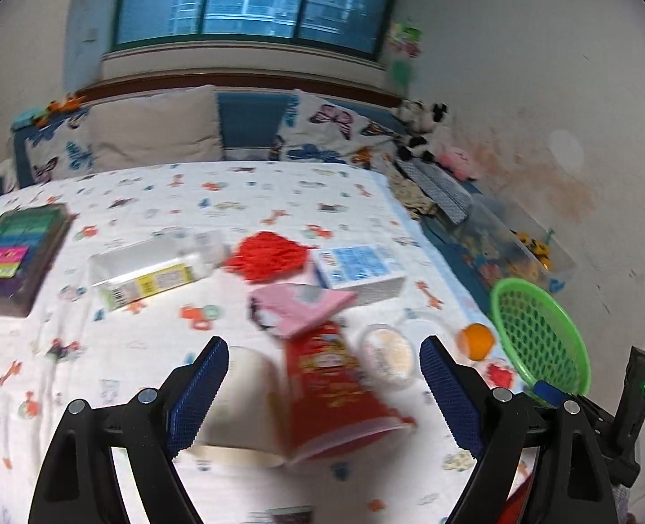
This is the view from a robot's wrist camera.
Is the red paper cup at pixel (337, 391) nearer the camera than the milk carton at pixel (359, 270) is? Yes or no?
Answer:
Yes
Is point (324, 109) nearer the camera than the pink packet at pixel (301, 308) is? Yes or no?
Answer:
No
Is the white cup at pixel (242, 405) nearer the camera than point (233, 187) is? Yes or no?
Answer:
Yes
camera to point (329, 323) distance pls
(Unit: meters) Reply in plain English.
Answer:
The camera sees point (329, 323) at a depth of 0.233m.
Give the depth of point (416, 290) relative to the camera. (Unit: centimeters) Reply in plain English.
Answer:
The distance from the camera to point (416, 290) is 36.6cm.
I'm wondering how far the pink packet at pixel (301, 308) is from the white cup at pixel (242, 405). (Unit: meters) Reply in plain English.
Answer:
distance from the white cup at pixel (242, 405) to the pink packet at pixel (301, 308) is roughly 0.087m
